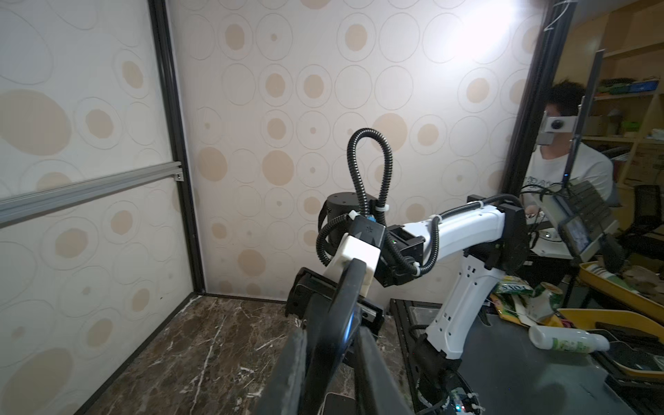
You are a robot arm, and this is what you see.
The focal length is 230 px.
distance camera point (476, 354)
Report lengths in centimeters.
About 64.3 centimeters.

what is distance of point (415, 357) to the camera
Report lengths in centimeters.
About 51.1 centimeters.

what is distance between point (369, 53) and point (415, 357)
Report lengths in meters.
About 0.714 meters.

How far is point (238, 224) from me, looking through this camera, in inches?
About 32.2 inches.

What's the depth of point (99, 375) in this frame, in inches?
About 22.0 inches.

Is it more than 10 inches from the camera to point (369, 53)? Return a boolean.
True

